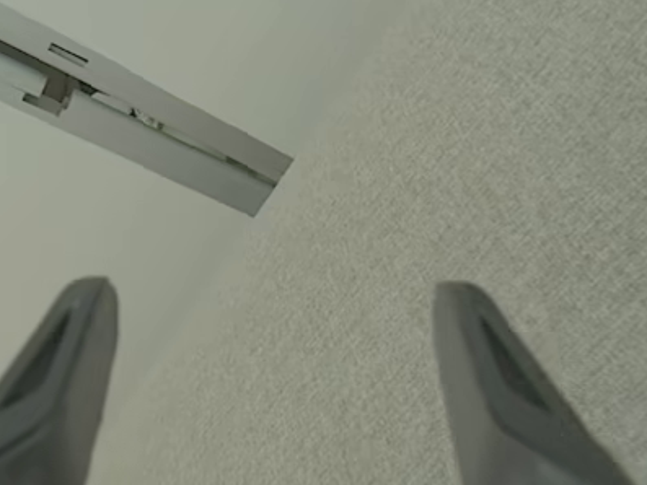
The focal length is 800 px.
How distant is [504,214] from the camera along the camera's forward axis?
0.26 meters

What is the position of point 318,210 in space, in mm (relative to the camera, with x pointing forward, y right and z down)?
(384, -3, -15)

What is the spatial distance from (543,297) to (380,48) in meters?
0.23

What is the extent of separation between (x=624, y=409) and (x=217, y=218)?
2.081 ft

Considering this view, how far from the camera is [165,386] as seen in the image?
469 mm

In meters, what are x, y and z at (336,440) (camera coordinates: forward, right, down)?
(0.287, 0.004, 0.070)

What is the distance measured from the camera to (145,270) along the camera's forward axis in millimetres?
823

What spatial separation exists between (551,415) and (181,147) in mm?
706

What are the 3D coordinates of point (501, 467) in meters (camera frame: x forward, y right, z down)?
(0.086, 0.018, 0.024)

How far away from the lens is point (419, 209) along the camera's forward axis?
1.000ft

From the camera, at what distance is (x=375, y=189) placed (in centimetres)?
34.1

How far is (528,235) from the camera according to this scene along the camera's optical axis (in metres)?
0.25

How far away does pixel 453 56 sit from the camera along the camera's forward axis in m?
0.34

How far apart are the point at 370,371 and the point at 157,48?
50.0 centimetres

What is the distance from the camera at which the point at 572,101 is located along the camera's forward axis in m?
0.26

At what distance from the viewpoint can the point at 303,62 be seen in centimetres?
73.8

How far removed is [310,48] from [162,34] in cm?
13.4
